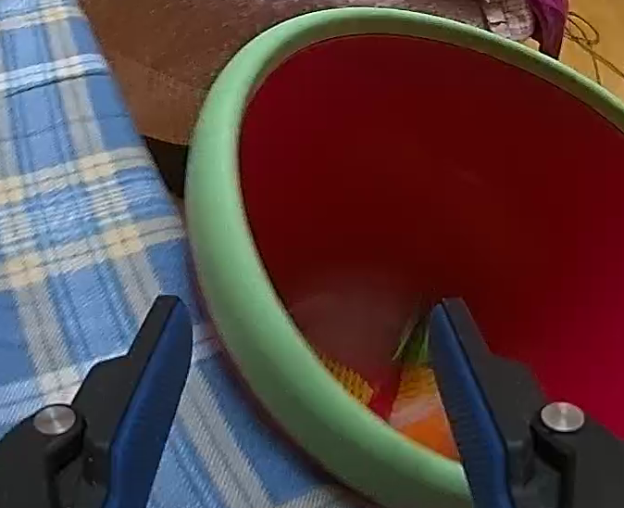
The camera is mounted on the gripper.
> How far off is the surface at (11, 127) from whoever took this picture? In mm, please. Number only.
221
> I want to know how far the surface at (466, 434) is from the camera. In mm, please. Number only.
94
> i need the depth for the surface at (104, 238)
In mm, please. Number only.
205
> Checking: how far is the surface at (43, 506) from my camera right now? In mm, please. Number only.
64
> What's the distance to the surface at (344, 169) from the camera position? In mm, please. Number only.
327
